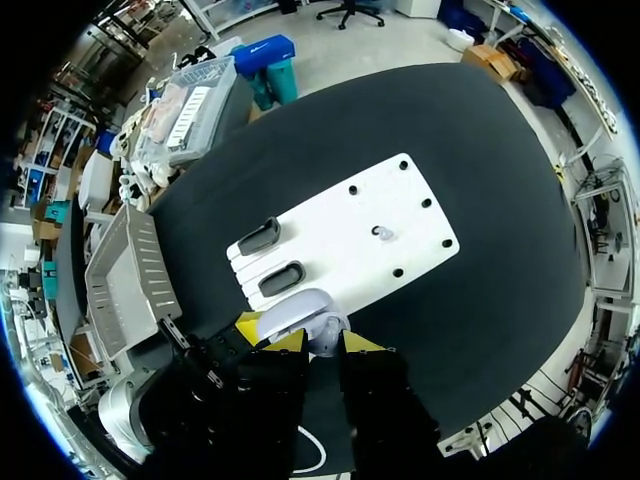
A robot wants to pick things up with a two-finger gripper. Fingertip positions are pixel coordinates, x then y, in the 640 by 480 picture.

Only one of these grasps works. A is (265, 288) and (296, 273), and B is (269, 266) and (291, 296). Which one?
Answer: B

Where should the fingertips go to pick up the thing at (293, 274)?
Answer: [[277, 261], [294, 295]]

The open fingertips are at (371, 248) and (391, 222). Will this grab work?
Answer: Yes

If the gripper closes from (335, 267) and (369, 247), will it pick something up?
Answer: No

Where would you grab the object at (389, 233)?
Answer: [[372, 246], [386, 222]]

